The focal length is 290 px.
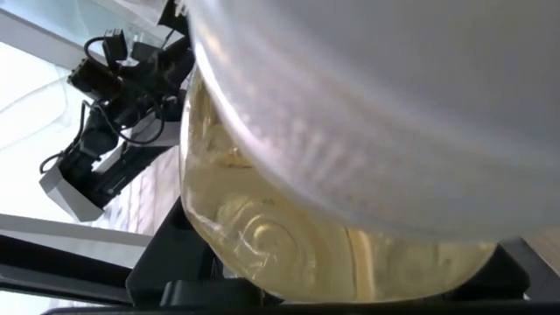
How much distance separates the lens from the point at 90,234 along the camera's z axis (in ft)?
5.72

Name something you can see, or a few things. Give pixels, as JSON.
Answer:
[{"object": "bottle", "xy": [350, 175]}]

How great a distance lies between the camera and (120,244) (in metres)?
1.81
